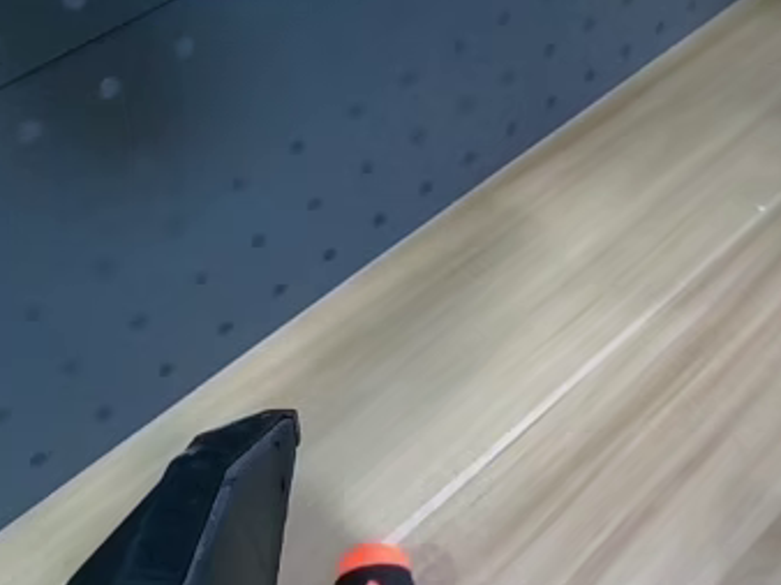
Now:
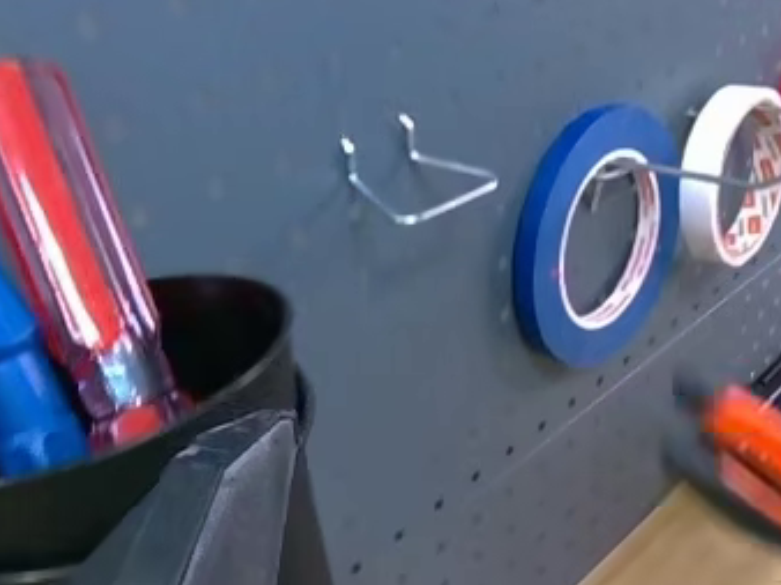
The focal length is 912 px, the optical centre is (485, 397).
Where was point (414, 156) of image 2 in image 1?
out of view
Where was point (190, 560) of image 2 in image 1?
on the gripper
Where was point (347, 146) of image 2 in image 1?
out of view
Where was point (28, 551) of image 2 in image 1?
out of view
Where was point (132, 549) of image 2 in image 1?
on the gripper
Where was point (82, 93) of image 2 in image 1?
out of view
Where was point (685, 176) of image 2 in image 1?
out of view
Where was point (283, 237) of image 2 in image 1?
out of view
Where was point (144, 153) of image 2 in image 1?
out of view
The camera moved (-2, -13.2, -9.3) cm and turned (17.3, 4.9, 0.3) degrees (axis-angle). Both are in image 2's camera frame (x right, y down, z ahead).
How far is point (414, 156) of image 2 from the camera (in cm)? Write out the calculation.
In image 1: out of view, so can't triangulate
Depth by eye ≈ 31.2 cm
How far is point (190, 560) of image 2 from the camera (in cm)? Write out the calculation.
In image 1: it moves with the camera, so can't triangulate
Depth by eye ≈ 8.8 cm
